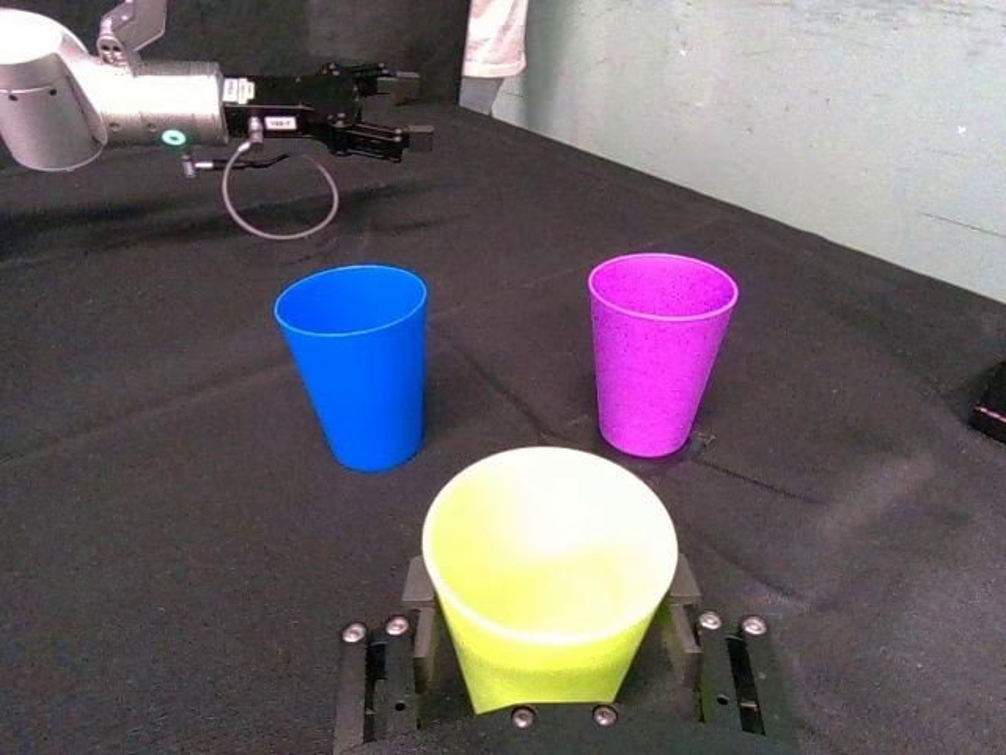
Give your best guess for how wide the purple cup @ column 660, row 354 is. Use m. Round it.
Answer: about 0.05 m
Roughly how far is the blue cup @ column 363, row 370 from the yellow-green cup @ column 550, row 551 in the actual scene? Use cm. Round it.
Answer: about 11 cm
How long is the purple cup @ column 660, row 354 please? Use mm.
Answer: about 97 mm
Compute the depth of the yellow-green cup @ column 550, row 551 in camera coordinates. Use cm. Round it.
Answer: about 19 cm
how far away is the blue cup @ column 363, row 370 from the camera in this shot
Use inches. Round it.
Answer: about 10 in
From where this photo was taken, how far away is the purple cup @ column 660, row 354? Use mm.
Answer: about 256 mm
